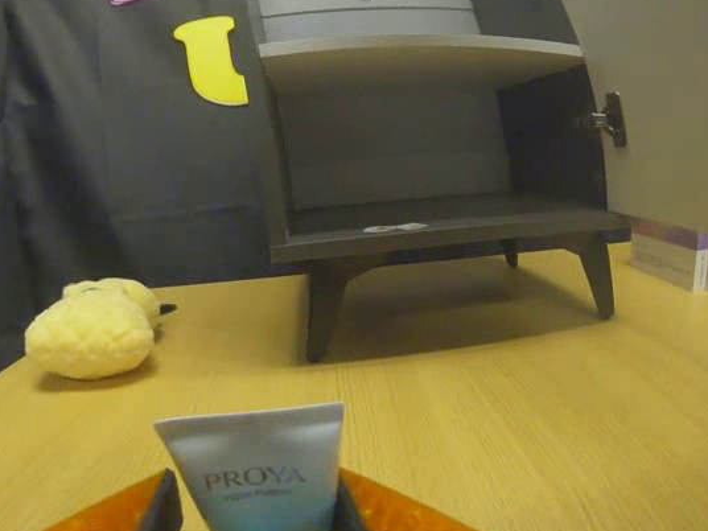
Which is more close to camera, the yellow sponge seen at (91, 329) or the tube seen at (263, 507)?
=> Comparing the yellow sponge seen at (91, 329) and the tube seen at (263, 507), the smaller distance from the camera belongs to the tube.
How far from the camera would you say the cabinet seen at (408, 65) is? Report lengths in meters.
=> The cabinet seen at (408, 65) has a depth from the camera of 0.411 meters.
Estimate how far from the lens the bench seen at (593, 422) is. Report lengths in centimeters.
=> Measured from the camera, the bench seen at (593, 422) is 24.5 centimeters away.
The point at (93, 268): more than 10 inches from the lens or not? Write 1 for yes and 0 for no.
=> 1
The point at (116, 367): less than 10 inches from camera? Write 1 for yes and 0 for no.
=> 0
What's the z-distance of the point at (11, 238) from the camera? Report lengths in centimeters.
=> The distance from the camera to the point at (11, 238) is 74.3 centimeters.
